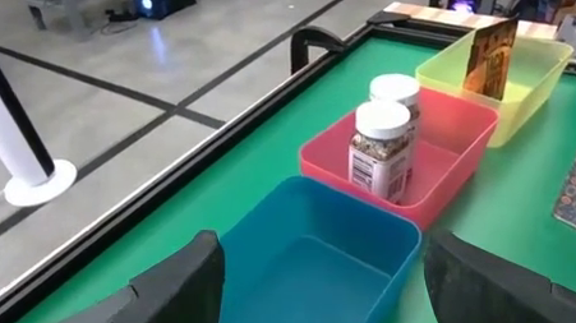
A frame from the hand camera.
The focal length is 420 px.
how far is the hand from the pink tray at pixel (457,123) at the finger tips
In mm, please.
441 mm
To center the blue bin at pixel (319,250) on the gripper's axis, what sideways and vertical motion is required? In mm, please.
right: 23 mm and down: 149 mm
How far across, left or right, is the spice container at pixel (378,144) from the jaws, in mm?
right: 72 mm
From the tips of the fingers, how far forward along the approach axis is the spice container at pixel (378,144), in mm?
262 mm
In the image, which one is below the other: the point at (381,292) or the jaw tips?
the point at (381,292)
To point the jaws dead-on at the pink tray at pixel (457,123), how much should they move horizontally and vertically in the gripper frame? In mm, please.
right: 195 mm and down: 48 mm
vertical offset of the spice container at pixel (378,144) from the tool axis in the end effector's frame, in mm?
down: 40 mm
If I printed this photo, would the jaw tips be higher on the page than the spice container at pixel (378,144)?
no
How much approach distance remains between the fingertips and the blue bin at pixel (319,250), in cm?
26.5 cm
